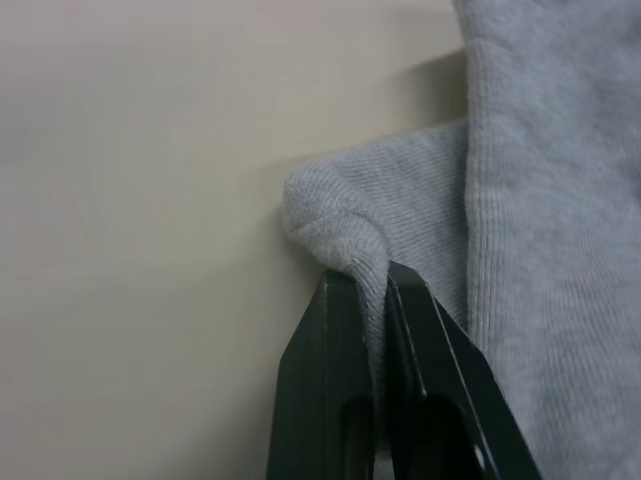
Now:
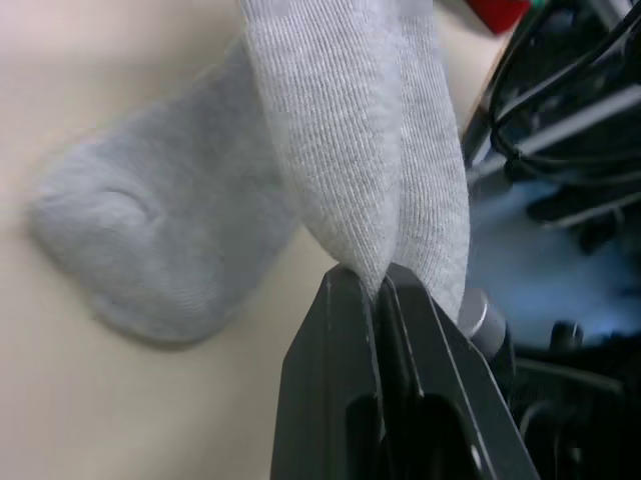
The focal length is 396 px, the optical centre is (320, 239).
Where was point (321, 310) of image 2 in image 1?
on the gripper
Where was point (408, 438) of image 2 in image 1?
on the gripper
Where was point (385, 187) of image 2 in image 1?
moved
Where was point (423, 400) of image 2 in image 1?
on the gripper
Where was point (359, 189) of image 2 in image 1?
moved
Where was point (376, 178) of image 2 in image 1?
moved
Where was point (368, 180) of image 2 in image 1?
moved
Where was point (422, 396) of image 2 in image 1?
on the gripper
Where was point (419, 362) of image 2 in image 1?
on the gripper
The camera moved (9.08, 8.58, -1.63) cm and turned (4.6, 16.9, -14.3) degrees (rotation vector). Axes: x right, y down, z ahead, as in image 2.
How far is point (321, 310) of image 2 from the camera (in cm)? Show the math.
In image 1: it moves with the camera, so can't triangulate
Depth by eye: about 7.0 cm
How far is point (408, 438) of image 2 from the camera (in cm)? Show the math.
In image 1: it moves with the camera, so can't triangulate
Depth by eye: about 5.8 cm
